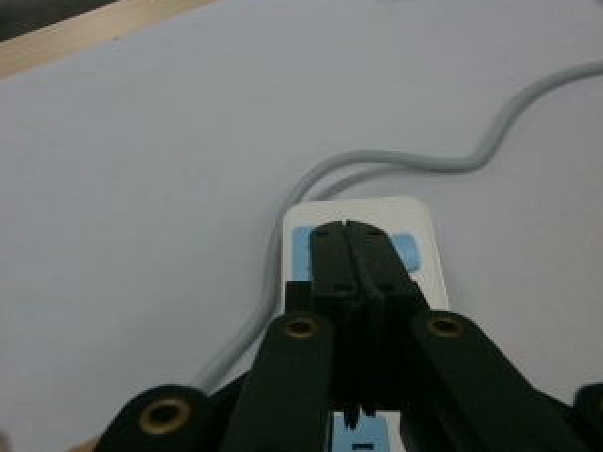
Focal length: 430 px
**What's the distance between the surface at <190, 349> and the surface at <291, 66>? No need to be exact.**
It comes to 21 centimetres.

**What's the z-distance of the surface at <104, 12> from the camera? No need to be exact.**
I'd say 43 centimetres.

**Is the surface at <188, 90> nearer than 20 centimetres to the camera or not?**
Nope

